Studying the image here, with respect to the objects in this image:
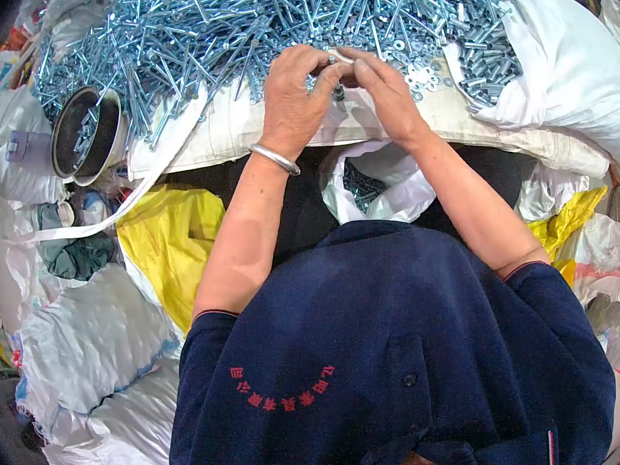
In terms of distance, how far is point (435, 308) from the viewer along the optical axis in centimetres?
21.7

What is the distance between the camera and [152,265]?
19.20 inches

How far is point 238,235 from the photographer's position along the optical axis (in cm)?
28.6

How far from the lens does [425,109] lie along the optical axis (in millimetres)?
353

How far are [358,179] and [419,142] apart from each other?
562 mm

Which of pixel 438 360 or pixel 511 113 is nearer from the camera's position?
pixel 438 360

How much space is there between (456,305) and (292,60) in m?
0.292

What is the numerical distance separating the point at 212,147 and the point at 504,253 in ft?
1.493

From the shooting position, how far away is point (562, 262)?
1.279 feet

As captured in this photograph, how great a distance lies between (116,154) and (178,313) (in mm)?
351

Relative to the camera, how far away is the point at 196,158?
0.397m

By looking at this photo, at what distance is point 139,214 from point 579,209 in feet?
4.000

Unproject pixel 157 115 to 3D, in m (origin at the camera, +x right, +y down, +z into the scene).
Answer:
(-0.293, -0.216, 0.394)

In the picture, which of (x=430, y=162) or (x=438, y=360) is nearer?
(x=438, y=360)

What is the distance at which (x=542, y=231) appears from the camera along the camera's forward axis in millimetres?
570

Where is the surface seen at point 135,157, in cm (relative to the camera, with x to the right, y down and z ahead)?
(-34.5, -14.4, 41.1)

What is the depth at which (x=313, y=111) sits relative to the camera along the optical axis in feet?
0.807

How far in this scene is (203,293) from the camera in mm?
298

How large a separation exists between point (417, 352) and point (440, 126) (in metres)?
0.340

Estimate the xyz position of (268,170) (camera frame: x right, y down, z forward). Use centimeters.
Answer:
(-4.6, -6.7, 27.5)
